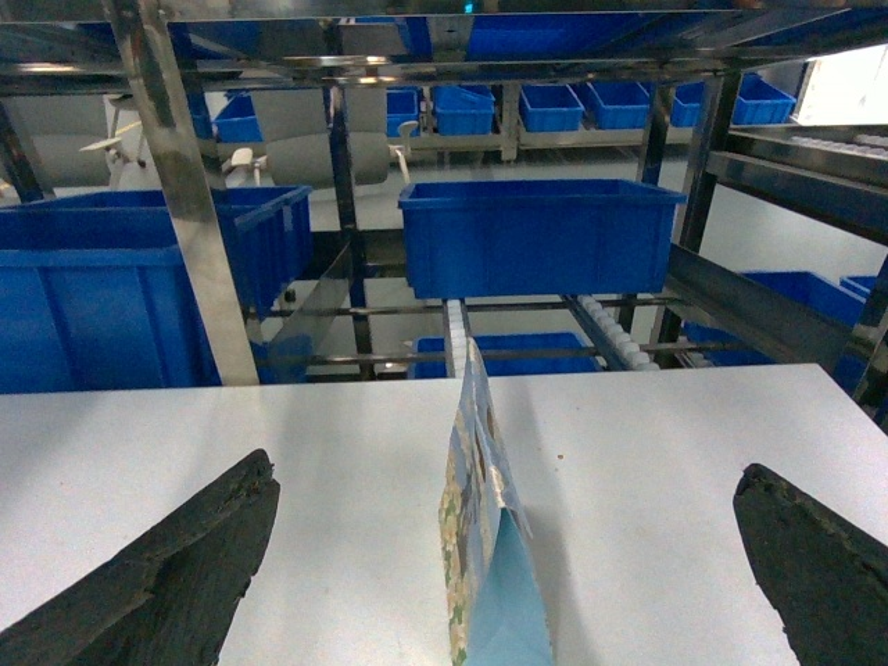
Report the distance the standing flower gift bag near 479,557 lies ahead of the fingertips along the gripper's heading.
10.6 centimeters
